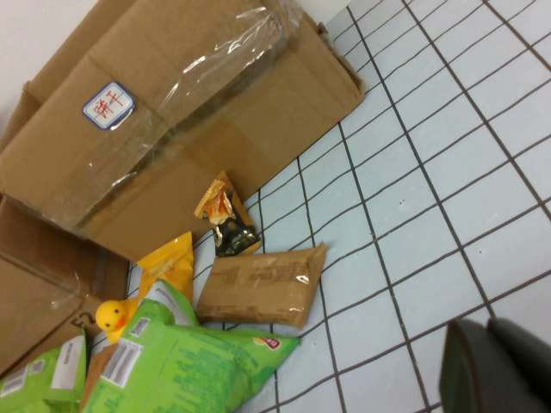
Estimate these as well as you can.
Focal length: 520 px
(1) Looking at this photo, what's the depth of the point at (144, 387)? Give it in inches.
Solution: Approximately 12.9 inches.
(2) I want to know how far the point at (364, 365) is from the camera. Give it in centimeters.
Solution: Around 31.0 centimeters.
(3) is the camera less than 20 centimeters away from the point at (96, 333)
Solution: no
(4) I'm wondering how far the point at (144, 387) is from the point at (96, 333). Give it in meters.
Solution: My estimate is 0.233 meters.
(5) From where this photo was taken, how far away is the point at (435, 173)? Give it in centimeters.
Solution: 35.5 centimeters, roughly.
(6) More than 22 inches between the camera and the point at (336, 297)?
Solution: no
